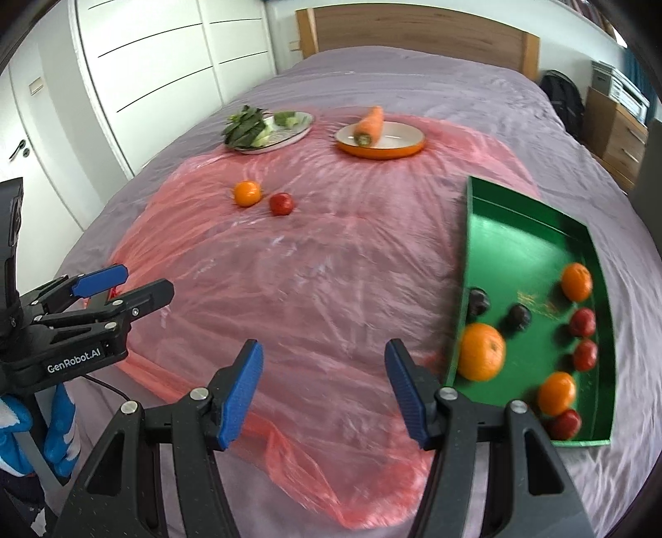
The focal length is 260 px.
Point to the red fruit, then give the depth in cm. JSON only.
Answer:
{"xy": [281, 204], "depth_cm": 31.1}

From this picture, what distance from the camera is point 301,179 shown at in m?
0.36

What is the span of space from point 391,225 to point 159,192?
0.41 m

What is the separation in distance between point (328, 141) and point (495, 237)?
35.3 centimetres

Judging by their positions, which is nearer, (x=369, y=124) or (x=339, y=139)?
(x=369, y=124)

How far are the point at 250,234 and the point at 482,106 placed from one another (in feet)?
2.77

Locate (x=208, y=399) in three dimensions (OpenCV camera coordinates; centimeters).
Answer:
(-3.8, 4.1, 7.2)

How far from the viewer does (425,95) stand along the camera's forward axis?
0.60m

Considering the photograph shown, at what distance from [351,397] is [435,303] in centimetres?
11.0

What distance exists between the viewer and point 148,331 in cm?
23.6

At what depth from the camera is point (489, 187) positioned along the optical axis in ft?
0.88

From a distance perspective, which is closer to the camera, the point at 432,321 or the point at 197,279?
the point at 432,321

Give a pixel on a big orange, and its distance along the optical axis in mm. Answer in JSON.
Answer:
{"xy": [482, 352], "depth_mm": 150}

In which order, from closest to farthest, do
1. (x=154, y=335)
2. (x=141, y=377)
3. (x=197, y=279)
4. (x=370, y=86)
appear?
(x=141, y=377)
(x=154, y=335)
(x=197, y=279)
(x=370, y=86)

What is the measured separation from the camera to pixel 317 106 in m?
0.55

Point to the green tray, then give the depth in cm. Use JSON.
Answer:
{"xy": [517, 232], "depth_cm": 25.1}

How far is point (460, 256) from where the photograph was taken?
9.29 inches

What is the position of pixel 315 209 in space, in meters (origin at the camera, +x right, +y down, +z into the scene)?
(-0.010, -0.085, 0.313)

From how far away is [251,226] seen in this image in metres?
0.31

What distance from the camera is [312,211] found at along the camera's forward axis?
12.25 inches
